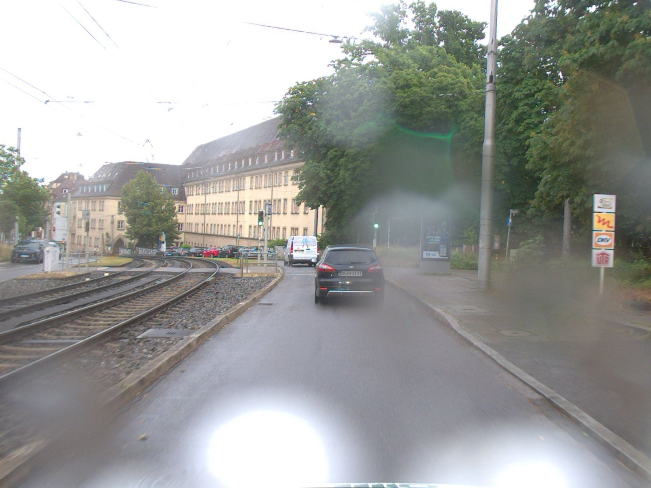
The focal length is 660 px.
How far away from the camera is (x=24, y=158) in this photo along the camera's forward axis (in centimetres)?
5310

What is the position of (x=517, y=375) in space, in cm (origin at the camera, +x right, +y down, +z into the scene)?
(226, 147, 763)

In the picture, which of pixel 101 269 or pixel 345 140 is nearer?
pixel 101 269

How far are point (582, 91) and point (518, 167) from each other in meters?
30.3

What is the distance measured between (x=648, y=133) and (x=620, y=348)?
686 cm

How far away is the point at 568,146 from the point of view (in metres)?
16.6

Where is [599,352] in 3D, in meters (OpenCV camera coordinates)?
(3.71, 1.41, 8.78)

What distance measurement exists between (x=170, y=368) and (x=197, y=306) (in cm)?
706

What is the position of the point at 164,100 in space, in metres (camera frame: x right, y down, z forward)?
(-4.69, -4.00, 19.34)

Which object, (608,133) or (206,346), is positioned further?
(608,133)

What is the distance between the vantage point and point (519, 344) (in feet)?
31.5

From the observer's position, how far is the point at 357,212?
171 feet

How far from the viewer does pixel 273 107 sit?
5847cm

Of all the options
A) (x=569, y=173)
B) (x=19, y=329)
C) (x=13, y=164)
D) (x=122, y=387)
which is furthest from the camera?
(x=13, y=164)

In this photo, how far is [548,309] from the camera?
46.4 ft

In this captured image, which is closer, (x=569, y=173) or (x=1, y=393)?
(x=1, y=393)

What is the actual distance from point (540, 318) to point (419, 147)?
134 ft

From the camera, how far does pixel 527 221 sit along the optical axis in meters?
41.9

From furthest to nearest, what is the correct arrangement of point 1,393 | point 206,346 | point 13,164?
point 13,164
point 206,346
point 1,393

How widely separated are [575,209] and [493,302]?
3.08 metres

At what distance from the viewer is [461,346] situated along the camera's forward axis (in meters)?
9.88

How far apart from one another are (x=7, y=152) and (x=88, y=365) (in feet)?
165

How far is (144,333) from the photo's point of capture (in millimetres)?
10200
